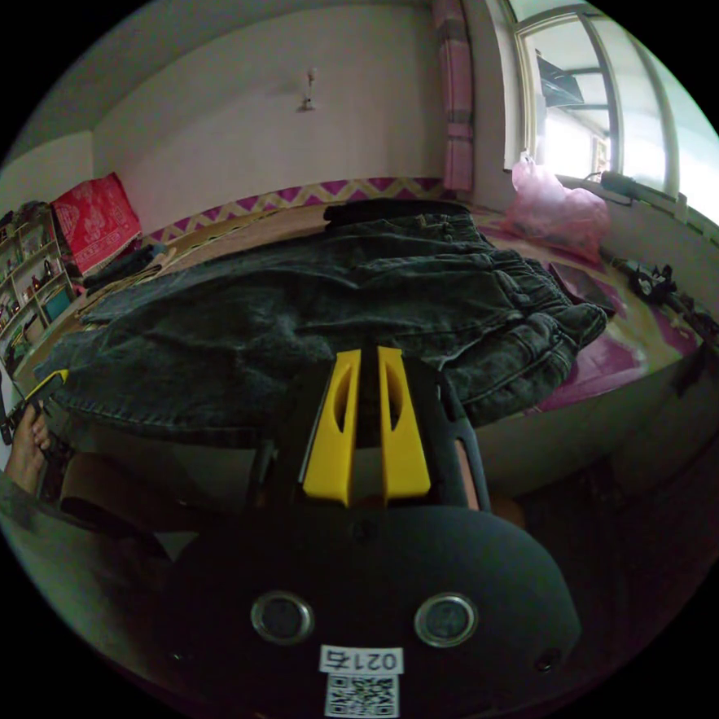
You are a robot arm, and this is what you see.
Measured from the camera, the point at (183,298) is 14 inches away.
Measured from the camera, the point at (527,217) is 24 inches away.
Measured from the camera, the point at (211,431) is 7 inches away.
Measured from the camera, the point at (363,344) is 10 inches away.
Measured from the camera, the point at (206,444) is 7 inches away.
Measured from the camera, the point at (353,298) is 12 inches away.
By my estimate, the point at (454,170) is 53 inches from the camera.
